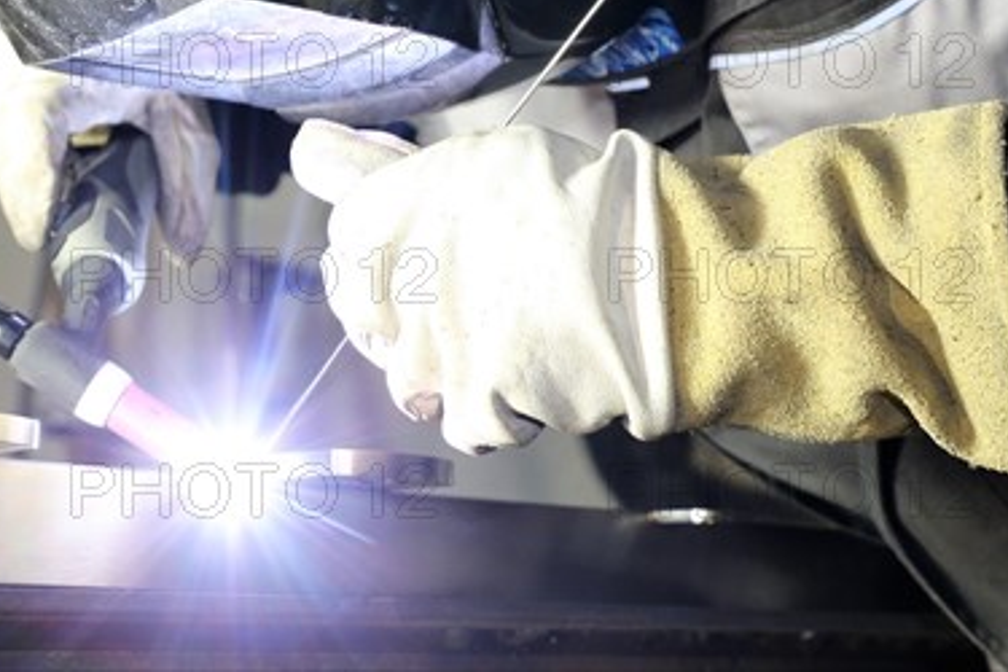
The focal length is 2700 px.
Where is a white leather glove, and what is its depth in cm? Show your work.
Position in the image: (498, 278)
Endpoints: (294, 151), (670, 385)
Size in pixels = sqrt((670 - 294)**2 + (385 - 151)**2) = 443 px
Physical size ~ 15.3 cm
Distance = focal length * physical size / size in pixels = 2700 * 15.3 / 443 = 93.3 cm
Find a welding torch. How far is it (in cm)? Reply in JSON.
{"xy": [33, 340], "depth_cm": 107.8}
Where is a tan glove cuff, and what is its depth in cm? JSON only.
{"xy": [858, 288], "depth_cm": 91.0}
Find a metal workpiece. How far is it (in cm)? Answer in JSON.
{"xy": [221, 533], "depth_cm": 101.6}
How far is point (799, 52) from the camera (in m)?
1.105
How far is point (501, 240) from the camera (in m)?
0.928
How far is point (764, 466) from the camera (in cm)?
116.9
